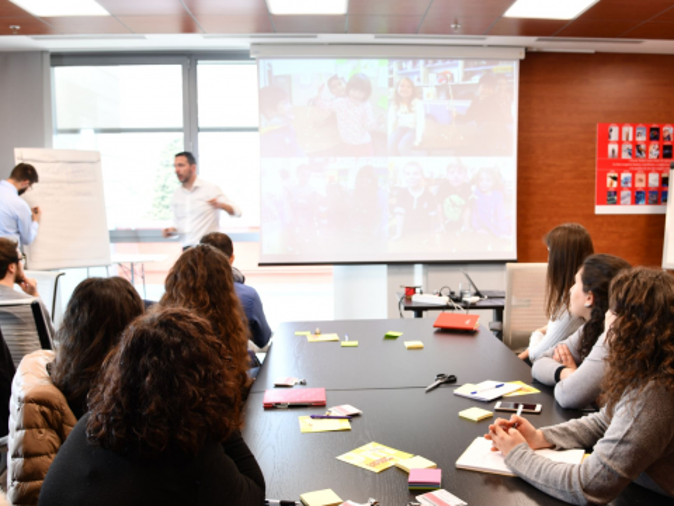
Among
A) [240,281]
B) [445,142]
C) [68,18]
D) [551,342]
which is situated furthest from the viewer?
[445,142]

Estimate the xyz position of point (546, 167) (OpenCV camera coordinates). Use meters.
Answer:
(2.15, -0.87, 5.84)

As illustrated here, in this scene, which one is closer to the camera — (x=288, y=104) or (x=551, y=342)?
(x=551, y=342)

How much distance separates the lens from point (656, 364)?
1.30m

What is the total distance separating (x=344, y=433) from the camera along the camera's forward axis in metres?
1.78

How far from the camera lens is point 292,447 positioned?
1.69 m

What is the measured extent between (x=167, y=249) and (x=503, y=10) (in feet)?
13.8

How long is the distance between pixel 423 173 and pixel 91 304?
4.37 meters

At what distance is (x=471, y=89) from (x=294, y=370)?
13.3 ft

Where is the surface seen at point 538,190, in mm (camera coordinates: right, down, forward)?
(2066, -641, 5856)

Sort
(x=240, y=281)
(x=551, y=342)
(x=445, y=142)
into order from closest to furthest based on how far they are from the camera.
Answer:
(x=551, y=342) → (x=240, y=281) → (x=445, y=142)

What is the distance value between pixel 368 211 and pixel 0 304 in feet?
11.7

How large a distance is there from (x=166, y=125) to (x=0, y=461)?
4.09 meters

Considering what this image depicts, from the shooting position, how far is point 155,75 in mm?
5981

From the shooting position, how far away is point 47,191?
5.56 metres

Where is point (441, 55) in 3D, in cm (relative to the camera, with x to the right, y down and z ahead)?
(101, -189, 552)

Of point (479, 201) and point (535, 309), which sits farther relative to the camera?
point (479, 201)

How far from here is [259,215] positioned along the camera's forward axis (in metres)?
5.75

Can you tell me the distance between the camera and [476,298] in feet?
13.9

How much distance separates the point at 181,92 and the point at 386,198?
2.36 meters

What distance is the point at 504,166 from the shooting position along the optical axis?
5.68m

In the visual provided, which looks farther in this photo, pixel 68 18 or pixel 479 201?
pixel 479 201

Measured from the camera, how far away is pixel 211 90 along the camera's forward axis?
6.07 meters
